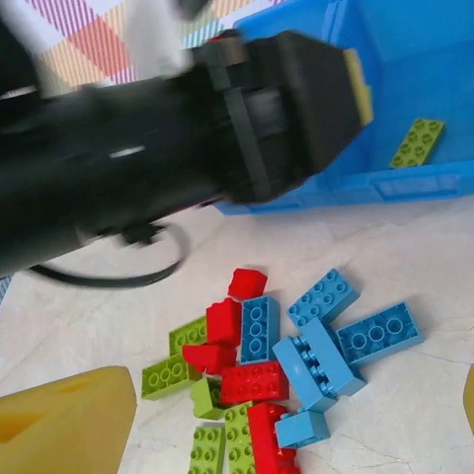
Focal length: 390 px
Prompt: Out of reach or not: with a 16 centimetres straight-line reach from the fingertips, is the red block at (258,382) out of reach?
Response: yes

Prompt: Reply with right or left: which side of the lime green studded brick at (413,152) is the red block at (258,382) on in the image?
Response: left

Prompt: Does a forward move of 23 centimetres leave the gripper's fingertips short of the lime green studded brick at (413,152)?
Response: yes

